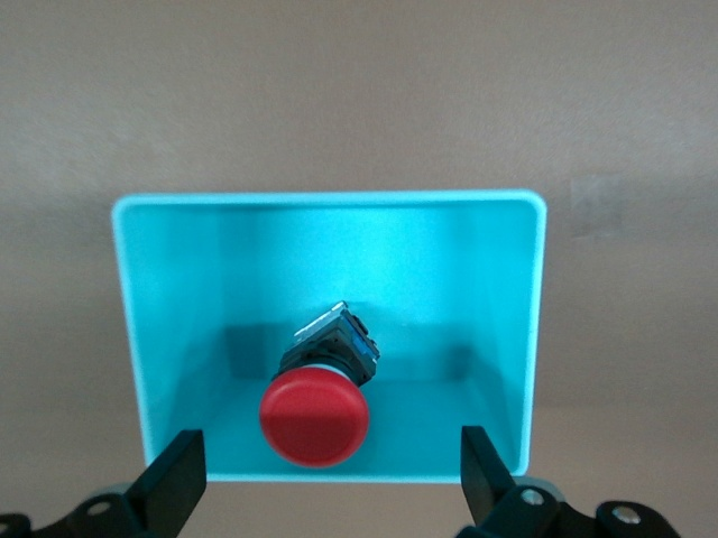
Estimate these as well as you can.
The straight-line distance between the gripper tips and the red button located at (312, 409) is 1.0 inches.
